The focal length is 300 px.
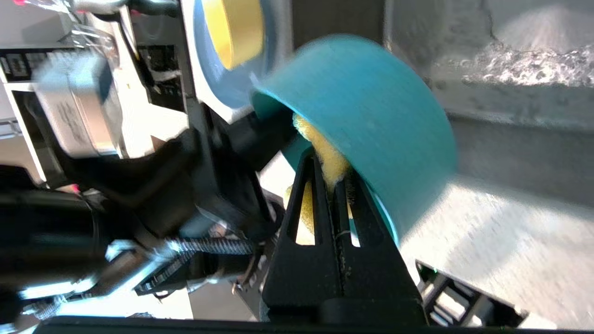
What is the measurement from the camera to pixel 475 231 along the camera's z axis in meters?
0.275

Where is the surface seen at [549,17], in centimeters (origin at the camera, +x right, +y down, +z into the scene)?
(30.5, -18.3, 36.4)

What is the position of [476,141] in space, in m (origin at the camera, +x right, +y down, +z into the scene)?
(0.214, -0.031, 0.361)

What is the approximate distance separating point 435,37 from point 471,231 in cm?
32.3

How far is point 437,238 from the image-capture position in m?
0.306

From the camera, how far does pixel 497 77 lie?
0.419 meters

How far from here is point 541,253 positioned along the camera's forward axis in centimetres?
24.1

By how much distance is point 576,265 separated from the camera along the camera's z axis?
0.226 metres

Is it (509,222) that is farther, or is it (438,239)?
(438,239)

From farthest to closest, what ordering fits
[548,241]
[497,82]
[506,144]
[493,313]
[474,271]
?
[493,313] > [497,82] > [506,144] > [474,271] > [548,241]

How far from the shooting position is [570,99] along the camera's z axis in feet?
1.213

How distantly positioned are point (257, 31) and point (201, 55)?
0.652ft

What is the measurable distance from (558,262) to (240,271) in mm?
512

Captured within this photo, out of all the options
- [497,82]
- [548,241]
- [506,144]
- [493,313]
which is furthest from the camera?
[493,313]

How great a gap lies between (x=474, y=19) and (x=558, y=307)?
37.1 centimetres

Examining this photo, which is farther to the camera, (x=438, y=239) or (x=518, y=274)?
(x=438, y=239)

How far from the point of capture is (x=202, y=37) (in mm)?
504

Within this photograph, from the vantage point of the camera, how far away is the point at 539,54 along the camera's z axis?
1.248ft

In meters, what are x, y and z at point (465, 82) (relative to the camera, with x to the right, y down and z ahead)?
(0.249, -0.127, 0.449)

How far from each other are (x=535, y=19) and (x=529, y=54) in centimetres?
4.1

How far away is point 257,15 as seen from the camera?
1.148 feet

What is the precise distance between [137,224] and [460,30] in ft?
1.580
